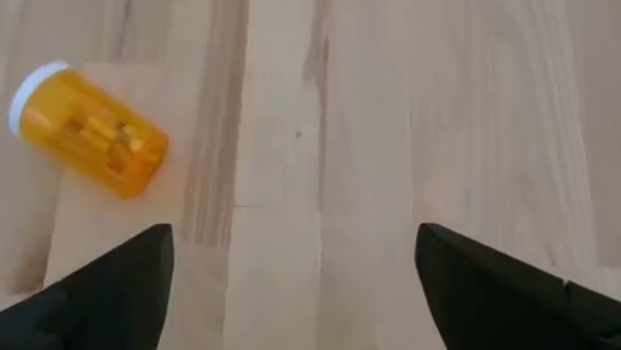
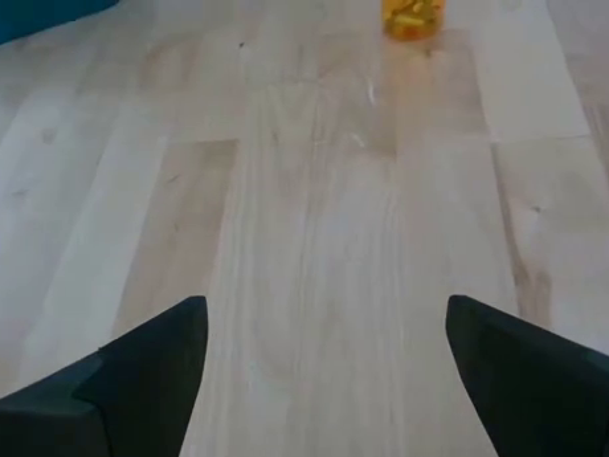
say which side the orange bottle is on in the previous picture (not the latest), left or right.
left

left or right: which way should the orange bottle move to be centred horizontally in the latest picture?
left

